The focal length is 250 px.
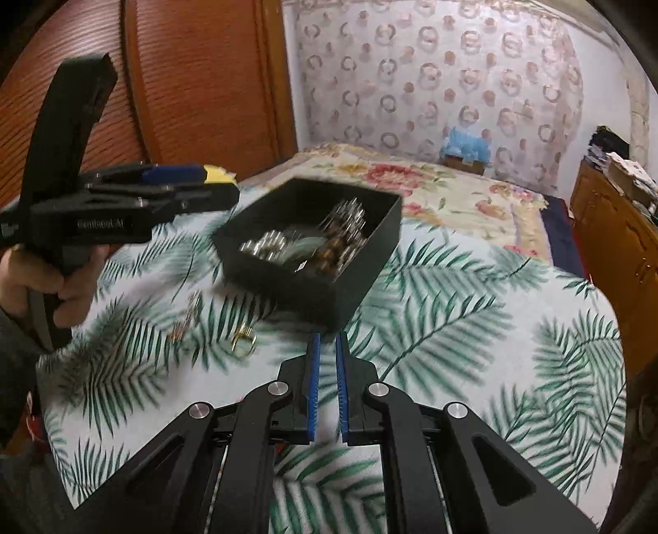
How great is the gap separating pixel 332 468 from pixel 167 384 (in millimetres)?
139

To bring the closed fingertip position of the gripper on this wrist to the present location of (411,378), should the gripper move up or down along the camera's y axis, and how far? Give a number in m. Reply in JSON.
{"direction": "down", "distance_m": 0.031}

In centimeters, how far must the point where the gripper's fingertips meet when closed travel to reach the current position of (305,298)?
5.2

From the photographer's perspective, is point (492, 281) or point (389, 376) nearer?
point (389, 376)

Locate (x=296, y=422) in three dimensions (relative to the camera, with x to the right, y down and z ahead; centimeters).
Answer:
(-0.9, 4.5, 6.9)

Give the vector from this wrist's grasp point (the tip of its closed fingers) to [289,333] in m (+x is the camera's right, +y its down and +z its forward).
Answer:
(-0.030, 0.007, 0.060)

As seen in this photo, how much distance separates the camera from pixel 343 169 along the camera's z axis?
1.142 metres

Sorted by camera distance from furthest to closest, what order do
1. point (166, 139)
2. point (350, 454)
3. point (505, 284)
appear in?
1. point (166, 139)
2. point (505, 284)
3. point (350, 454)

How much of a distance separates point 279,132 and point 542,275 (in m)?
1.410

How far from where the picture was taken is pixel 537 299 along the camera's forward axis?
0.178 metres

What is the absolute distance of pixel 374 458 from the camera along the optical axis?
11.8 centimetres

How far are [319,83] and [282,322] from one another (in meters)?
2.246

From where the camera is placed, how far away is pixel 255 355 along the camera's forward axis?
6.96 inches

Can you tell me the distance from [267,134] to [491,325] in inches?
53.07

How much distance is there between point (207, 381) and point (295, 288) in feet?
0.322

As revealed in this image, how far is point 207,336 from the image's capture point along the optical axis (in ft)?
0.629

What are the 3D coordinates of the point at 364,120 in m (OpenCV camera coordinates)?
(0.307, -1.286, 1.774)

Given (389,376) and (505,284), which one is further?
(505,284)

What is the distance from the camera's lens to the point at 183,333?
0.195 meters

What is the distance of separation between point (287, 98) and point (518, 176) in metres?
1.973

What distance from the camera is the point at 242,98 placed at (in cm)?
92.9

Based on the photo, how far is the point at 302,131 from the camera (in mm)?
2070

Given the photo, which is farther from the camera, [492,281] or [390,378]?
[492,281]

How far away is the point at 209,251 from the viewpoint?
0.279m

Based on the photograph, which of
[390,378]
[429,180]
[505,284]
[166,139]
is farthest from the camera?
[429,180]

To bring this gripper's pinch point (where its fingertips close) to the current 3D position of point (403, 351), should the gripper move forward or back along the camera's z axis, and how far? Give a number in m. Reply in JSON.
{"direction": "forward", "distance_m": 0.039}

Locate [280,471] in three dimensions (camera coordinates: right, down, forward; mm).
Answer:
(-28, 115, 116)
